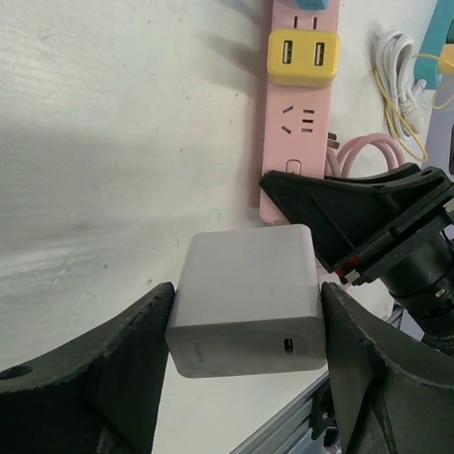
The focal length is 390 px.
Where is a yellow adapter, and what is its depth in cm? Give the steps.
Pixel: (302, 56)
Opposite edges: (267, 55), (337, 60)
Size in the image = sqrt((337 - 267)**2 + (60 - 55)**2) = 70 px
Real size ~ 3.9 cm
Depth = focal length * real size / size in the image = 390 * 3.9 / 70 = 21.7 cm
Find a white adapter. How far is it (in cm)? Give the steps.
Pixel: (246, 317)
Opposite edges: (172, 307), (318, 296)
Size in the image = sqrt((318 - 172)**2 + (307 - 296)**2) = 146 px
Real size ~ 4.9 cm
Depth = focal length * real size / size in the image = 390 * 4.9 / 146 = 13.1 cm
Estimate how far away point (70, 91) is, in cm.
16.9
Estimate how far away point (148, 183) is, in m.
0.214
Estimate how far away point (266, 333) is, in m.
0.124
